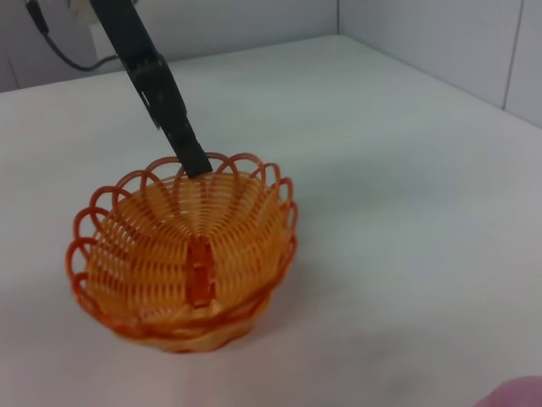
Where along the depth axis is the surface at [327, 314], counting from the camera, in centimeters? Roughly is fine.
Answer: 32 cm or so.
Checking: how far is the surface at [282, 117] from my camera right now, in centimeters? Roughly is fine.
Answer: 58 cm from the camera.
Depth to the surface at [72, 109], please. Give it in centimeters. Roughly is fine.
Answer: That's 64 cm.
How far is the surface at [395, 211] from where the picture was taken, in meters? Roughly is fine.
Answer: Maybe 0.40 m.
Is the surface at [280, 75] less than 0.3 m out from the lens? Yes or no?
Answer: No
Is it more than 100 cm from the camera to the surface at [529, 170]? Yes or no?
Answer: No
